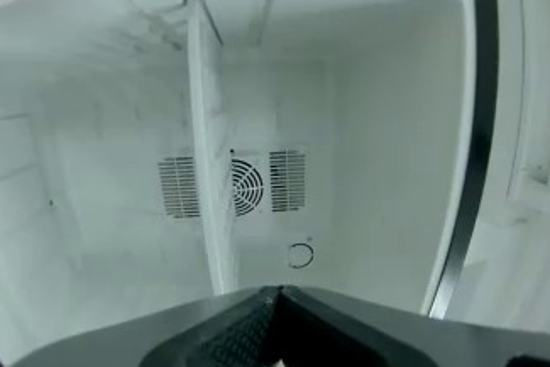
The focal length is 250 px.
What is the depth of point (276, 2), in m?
0.146
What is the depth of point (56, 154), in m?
0.286
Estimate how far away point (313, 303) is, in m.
0.086
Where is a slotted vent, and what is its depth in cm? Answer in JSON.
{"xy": [285, 164], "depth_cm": 33.6}
